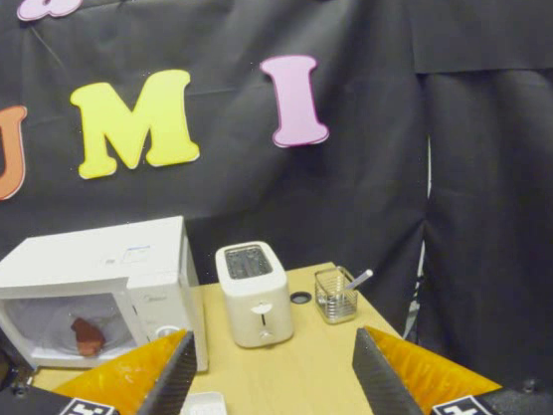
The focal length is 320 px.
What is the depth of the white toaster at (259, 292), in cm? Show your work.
Physical span ~ 11.9 cm
Edges: (224, 301), (287, 285)
Span in pixels = sqrt((287 - 224)**2 + (301 - 285)**2) = 65 px
Depth = focal length * physical span / span in pixels = 320 * 11.9 / 65 = 58.6 cm
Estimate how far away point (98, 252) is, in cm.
53.2
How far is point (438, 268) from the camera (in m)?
1.049
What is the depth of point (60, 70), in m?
0.718
